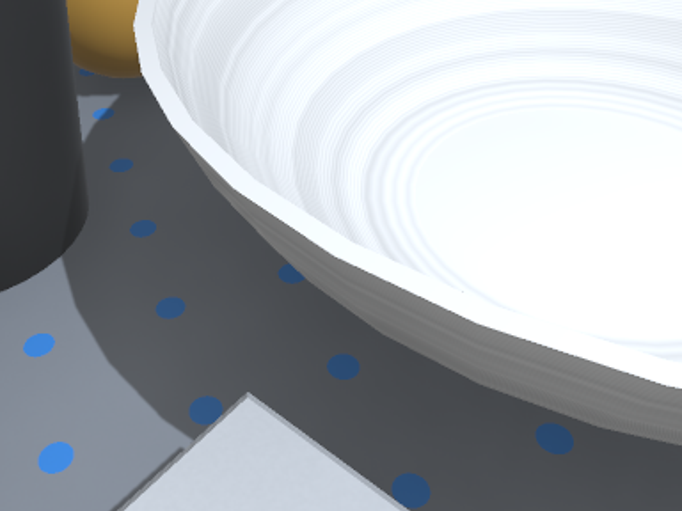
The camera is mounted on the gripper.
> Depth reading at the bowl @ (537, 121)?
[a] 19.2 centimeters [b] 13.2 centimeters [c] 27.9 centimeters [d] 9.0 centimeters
[a]
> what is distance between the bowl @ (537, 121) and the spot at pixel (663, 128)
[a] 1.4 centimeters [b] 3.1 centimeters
[b]
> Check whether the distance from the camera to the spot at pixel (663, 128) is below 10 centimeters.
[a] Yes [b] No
[b]
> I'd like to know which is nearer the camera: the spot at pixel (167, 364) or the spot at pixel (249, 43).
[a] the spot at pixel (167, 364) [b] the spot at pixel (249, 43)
[a]
